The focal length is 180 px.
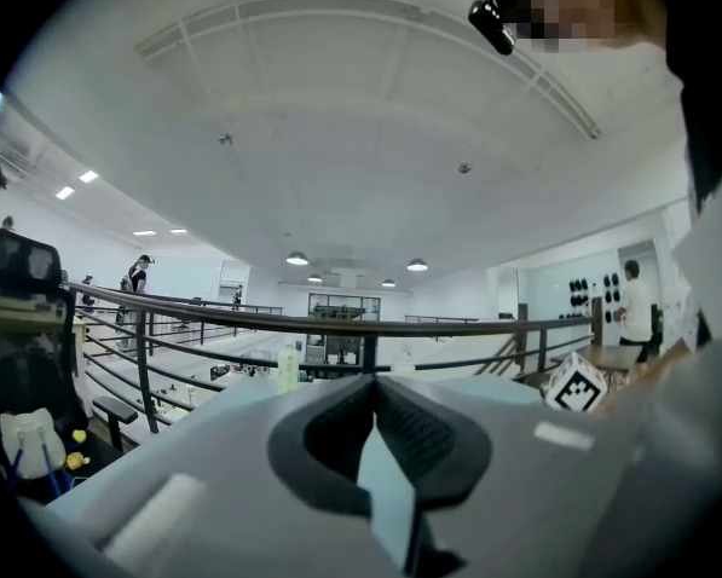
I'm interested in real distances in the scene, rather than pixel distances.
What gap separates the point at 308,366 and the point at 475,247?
193.19 inches

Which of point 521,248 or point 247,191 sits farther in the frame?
point 247,191

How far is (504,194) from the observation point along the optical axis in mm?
2954

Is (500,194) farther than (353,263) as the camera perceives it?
No

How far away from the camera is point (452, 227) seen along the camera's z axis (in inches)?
180.42

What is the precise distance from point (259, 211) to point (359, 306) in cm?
530.7

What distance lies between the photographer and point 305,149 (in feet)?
8.455

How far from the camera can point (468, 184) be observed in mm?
2995

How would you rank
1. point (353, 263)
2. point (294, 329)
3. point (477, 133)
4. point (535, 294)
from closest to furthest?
point (294, 329) → point (477, 133) → point (535, 294) → point (353, 263)

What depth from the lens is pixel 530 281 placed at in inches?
159.45

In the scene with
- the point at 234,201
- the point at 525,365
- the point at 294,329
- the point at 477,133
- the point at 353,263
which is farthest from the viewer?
the point at 353,263

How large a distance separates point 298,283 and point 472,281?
6.942m

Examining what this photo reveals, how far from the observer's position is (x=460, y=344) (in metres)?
2.742

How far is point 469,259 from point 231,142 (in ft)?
18.014

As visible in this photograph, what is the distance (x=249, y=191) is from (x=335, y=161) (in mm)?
2097

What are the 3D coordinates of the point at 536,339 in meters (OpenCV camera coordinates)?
(3.803, 1.117, 2.944)

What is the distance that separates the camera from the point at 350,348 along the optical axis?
8.716m

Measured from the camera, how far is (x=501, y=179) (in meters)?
2.639

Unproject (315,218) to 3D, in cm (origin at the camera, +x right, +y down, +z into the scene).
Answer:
(-126.6, -193.4, 474.1)

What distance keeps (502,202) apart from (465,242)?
1575 millimetres

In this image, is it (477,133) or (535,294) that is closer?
(477,133)

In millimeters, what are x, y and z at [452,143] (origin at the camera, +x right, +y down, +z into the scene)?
(1411, -2282, 2189)

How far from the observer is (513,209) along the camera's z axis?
287.2 cm
